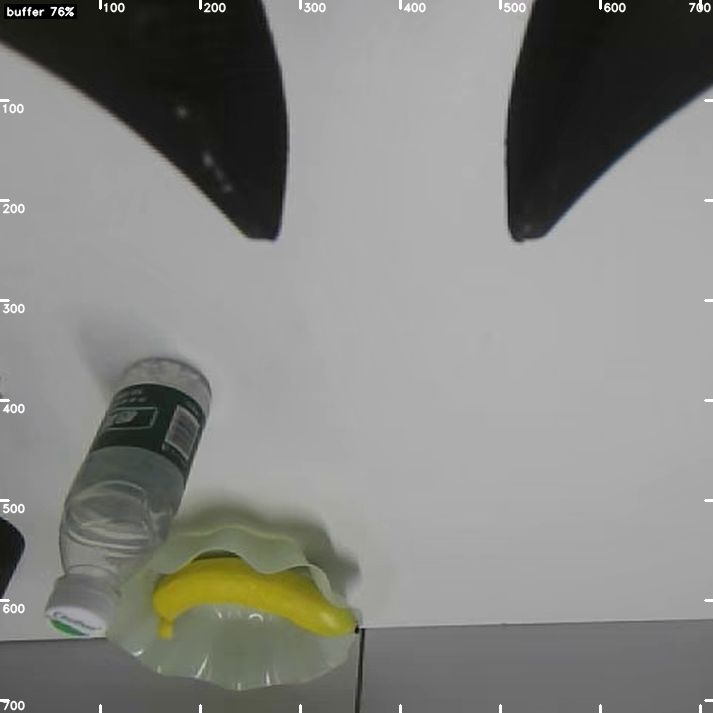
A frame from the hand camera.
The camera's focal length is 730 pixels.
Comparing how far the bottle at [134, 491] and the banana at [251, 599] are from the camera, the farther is the banana.
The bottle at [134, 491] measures 56 millimetres across.
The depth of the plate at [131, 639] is 632 millimetres.
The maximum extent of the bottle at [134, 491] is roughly 170 millimetres.
